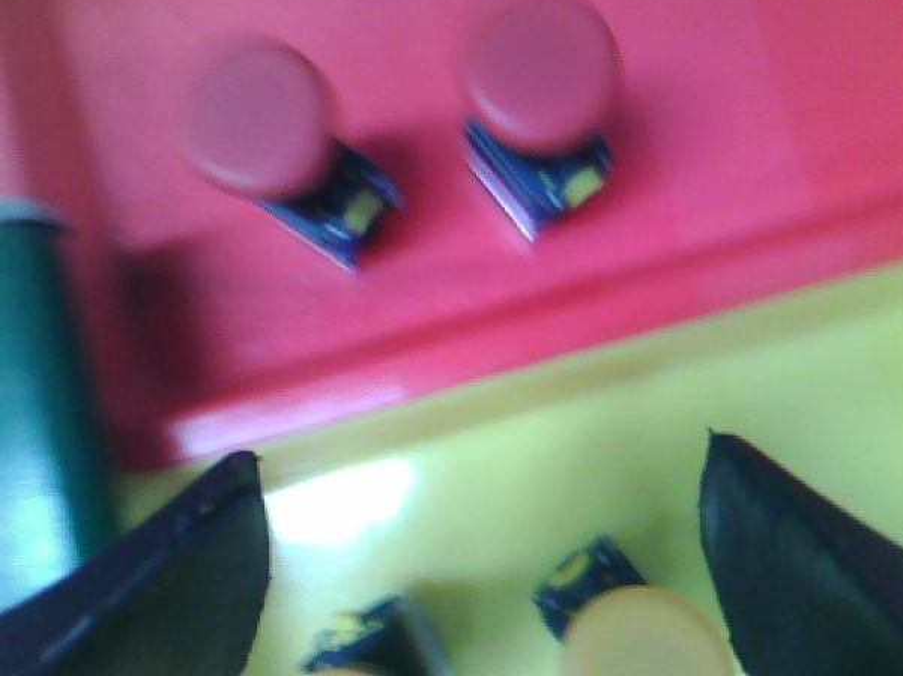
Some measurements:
The gap between the jaw tips and the yellow tray @ (448, 499) is about 13.0 cm.
Measured sideways from the fingers, the position of the red button @ (543, 63) is 1.3 cm to the right.
Aiming the end effector at the red tray @ (786, 141) requires, in the camera image, a move up.
Judging by eye, the red button @ (543, 63) is 18.0 cm from the camera.
Along where the gripper points, the separation between its tips and the red tray @ (786, 141) is 16.4 cm.
From the hand's current position, the red tray @ (786, 141) is to the right.
